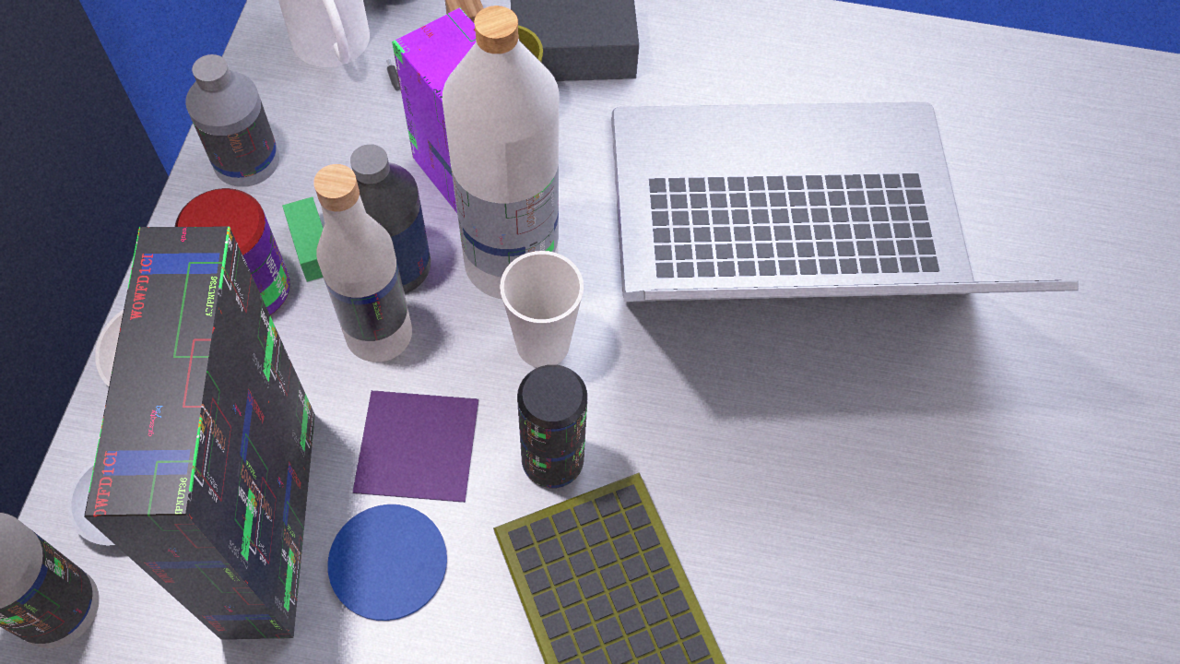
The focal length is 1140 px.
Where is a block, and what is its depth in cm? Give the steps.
Position in the image: (305, 234)
Edge pixels: (297, 201), (321, 277)
Size in the image = √((321 − 297)² + (277 − 201)²) = 80 px
Actual size ≈ 7.4 cm
Depth = focal length × actual size ÷ size in the image = 1140 × 7.4 ÷ 80 = 105.5 cm
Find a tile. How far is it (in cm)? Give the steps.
Position in the image: (417, 446)
Edge pixels: (361, 441), (471, 450)
Size in the image = √((471 − 361)² + (450 − 441)²) = 110 px
Actual size ≈ 9.4 cm
Depth = focal length × actual size ÷ size in the image = 1140 × 9.4 ÷ 110 = 97.4 cm
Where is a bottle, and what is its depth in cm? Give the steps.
Position in the image: (231, 124)
Edge pixels: (198, 133), (262, 106)
Size in the image = √((262 − 198)² + (133 − 106)²) = 69 px
Actual size ≈ 6.2 cm
Depth = focal length × actual size ÷ size in the image = 1140 × 6.2 ÷ 69 = 102.4 cm
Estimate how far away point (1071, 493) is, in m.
0.966
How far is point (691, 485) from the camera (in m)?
0.960
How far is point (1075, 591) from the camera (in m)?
0.926
